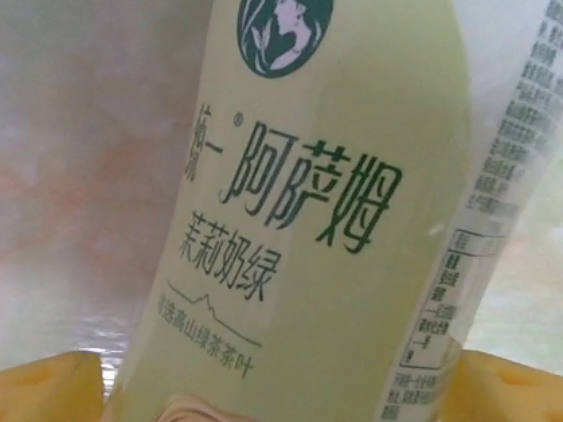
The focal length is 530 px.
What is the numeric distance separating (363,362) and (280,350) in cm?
1.1

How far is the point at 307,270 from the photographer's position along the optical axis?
69 mm

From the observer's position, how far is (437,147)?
65 mm

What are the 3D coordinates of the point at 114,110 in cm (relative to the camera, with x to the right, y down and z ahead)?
(-3.8, -2.3, 11.7)

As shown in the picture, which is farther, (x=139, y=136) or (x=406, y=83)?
(x=139, y=136)

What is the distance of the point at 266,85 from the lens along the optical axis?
68mm

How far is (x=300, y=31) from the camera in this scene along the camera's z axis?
0.065 metres

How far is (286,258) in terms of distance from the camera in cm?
7.0

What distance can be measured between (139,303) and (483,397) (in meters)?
0.080

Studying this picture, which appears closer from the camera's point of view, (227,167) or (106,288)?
(227,167)

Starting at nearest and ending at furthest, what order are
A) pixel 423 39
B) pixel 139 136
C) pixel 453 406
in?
1. pixel 423 39
2. pixel 453 406
3. pixel 139 136

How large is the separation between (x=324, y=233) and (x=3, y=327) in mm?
94

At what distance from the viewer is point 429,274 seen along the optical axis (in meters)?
0.071

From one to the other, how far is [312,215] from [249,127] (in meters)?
0.015

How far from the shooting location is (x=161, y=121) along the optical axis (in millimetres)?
119

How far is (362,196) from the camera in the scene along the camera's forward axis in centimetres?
6.7

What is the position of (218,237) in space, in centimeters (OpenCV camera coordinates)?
(-0.9, 0.4, 7.4)

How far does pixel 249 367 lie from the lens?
7.3cm

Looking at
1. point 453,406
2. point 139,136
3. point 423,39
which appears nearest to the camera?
point 423,39

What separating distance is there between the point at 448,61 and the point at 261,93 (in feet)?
0.077

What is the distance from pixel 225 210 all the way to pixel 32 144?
0.219 ft

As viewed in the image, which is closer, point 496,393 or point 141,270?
point 496,393

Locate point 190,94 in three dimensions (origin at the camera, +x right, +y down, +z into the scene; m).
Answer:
(-0.021, -0.027, 0.118)
